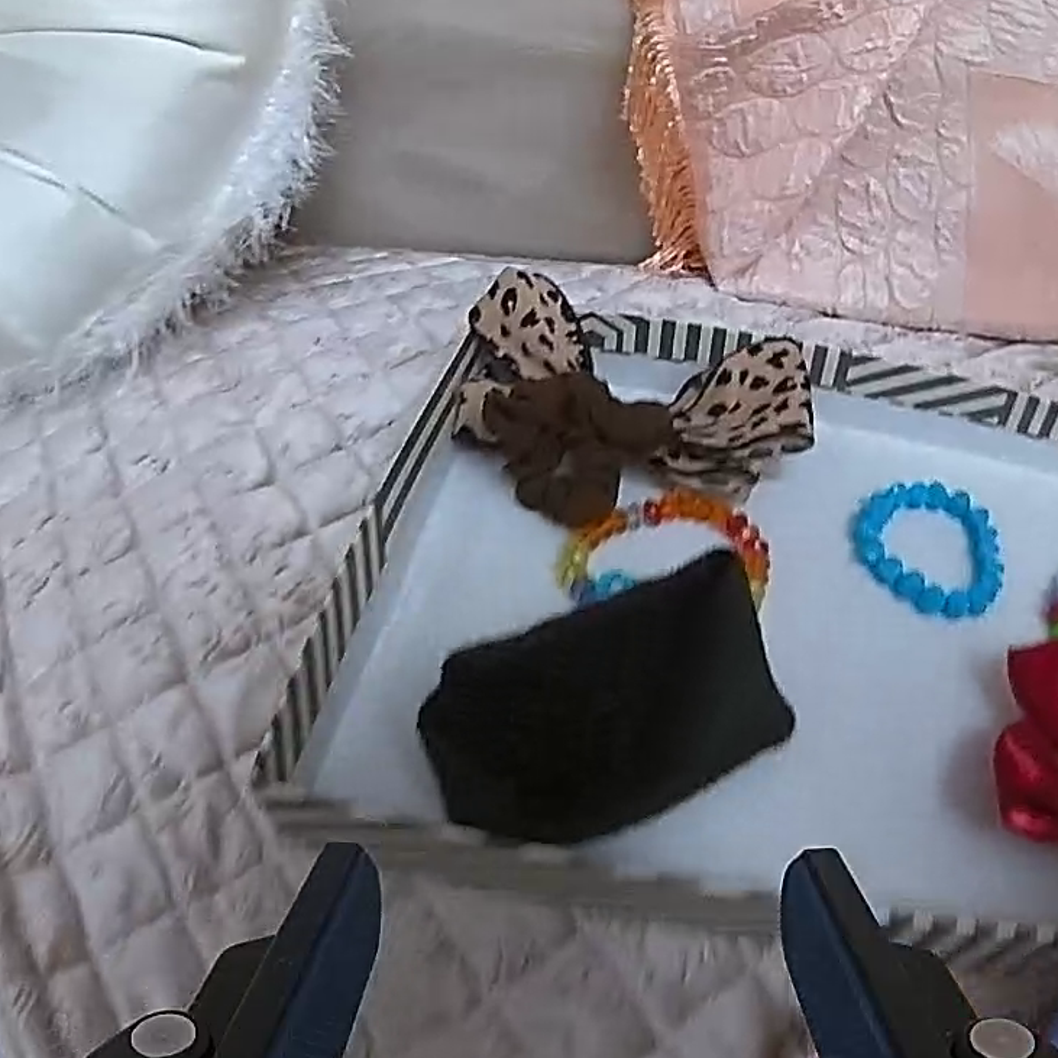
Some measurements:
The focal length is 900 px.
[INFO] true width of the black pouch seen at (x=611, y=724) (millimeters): 59
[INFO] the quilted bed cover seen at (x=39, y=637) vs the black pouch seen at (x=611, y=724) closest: black pouch
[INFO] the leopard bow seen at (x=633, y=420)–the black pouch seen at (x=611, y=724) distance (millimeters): 117
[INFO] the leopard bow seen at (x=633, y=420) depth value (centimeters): 29.2
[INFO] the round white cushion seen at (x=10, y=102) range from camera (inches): 11.0
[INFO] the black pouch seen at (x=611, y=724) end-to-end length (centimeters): 9.5
